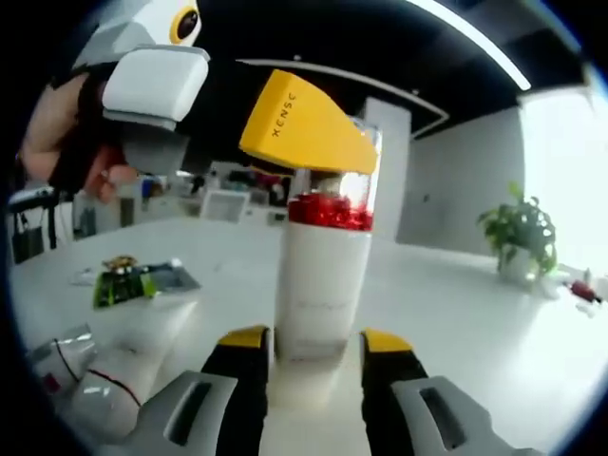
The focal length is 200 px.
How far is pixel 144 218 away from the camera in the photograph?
1925 millimetres

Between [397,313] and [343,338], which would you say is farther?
[397,313]

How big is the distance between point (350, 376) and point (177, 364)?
137 millimetres

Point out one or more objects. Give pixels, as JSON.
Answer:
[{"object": "green packet", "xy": [133, 280]}]

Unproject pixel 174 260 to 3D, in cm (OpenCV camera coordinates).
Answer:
(-25.3, 4.2, 29.5)

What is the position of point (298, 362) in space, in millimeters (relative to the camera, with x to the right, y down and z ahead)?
(-8, 63, 86)

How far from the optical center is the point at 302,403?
9.8 centimetres

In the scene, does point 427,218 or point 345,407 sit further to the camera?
point 427,218

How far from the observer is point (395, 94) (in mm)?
2274

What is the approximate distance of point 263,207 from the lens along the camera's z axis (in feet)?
7.514

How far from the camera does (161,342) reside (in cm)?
11.8

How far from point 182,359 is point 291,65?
2.967m

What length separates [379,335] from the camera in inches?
3.62

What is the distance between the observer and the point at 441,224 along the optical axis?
2.653 m

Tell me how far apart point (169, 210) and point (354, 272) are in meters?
2.693

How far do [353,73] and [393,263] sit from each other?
2.715 metres

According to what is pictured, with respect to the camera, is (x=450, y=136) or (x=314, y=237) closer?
(x=314, y=237)

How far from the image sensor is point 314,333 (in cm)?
8.3
